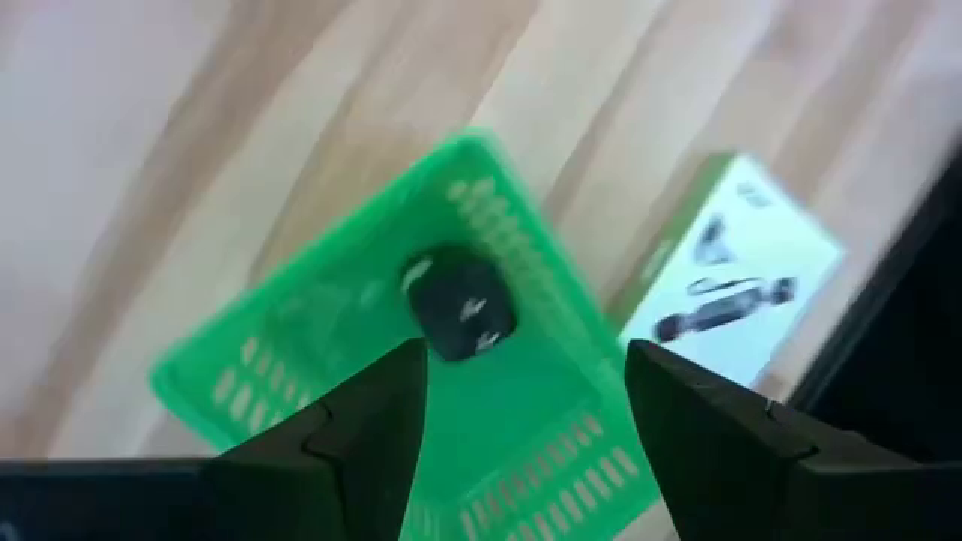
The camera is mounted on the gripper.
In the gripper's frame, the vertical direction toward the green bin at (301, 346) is down.
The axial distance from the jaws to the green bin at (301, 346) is 3.2 in.
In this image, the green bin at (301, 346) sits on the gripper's left.
